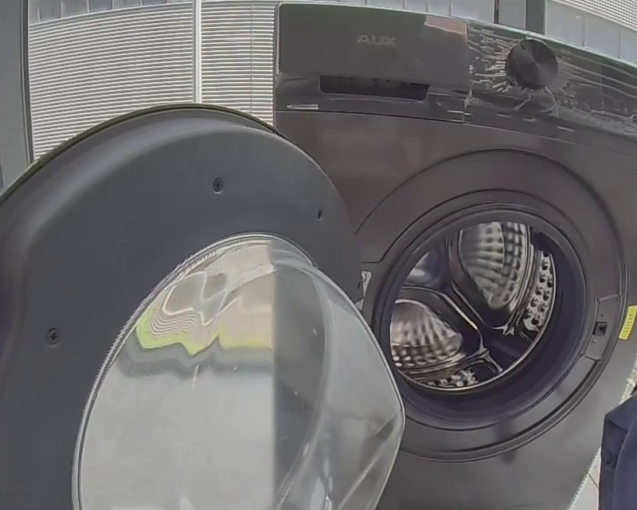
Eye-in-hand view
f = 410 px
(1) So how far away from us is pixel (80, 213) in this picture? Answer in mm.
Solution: 169 mm
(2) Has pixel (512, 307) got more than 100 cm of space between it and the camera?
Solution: nope
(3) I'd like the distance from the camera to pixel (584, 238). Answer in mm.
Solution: 527 mm
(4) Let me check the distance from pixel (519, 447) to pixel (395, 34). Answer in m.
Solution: 0.616 m
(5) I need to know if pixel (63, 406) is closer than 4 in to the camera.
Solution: nope
